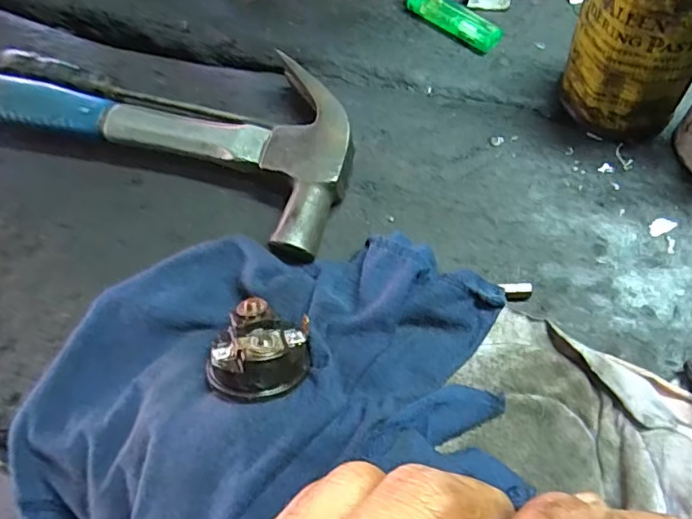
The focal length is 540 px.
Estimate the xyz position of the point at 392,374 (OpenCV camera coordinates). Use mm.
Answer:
(25, 58, 272)

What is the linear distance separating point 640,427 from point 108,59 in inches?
16.70

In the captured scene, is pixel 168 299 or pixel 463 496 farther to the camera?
pixel 168 299

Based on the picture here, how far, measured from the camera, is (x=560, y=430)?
0.248 metres

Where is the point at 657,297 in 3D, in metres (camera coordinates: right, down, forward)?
(0.172, 0.021, 0.276)

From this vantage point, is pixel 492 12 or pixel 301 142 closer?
pixel 301 142

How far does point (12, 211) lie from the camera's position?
378 millimetres

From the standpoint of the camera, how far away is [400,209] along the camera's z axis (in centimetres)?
32.7

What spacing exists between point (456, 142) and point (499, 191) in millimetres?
46

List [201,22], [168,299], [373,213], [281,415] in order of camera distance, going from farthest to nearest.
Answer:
1. [201,22]
2. [373,213]
3. [168,299]
4. [281,415]

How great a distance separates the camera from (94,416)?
29.0 centimetres

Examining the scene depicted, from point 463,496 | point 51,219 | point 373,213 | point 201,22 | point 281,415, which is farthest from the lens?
point 201,22

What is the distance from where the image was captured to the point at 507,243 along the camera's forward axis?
30.3 cm

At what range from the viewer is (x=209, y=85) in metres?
0.397

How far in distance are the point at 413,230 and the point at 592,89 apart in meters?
0.136

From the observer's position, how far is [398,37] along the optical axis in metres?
0.384

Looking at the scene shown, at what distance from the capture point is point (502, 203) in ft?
1.028

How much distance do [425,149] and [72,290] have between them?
226mm

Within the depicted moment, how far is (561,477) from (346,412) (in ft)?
0.338

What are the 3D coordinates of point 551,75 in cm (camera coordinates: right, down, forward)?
(14.3, -12.8, 35.2)

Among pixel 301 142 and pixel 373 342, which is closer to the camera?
pixel 373 342

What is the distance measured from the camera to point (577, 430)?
0.248 meters

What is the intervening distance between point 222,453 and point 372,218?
0.499 feet
